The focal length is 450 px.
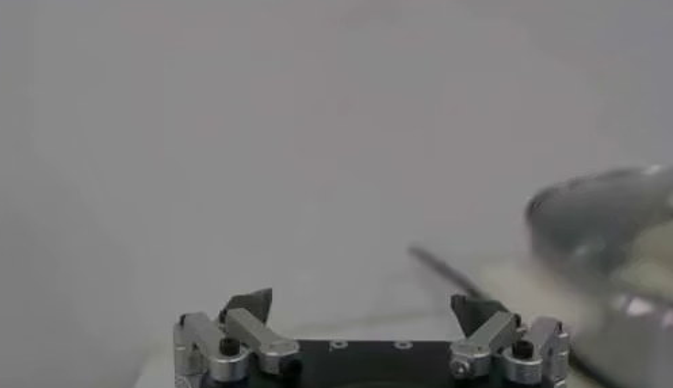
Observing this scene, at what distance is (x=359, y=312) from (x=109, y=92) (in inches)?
14.16

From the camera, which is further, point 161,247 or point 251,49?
point 161,247

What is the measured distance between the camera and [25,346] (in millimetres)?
498

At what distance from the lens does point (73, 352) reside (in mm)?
507

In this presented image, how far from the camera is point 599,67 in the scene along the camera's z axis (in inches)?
19.12

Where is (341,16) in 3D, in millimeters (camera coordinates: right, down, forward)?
(5, -173, 440)

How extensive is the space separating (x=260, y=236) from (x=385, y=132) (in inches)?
6.96

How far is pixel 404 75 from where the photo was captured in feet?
1.518

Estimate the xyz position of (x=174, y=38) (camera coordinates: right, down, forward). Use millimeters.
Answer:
(-156, -148, 428)

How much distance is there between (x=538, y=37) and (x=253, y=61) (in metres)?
0.297

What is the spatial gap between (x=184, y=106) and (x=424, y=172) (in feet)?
0.858

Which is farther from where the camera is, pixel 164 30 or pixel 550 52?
pixel 550 52

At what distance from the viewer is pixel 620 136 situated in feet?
1.679

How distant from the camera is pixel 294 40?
0.441m

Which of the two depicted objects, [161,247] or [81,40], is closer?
[81,40]

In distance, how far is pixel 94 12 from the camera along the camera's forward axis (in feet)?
1.356

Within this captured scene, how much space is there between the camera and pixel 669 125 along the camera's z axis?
1.692ft

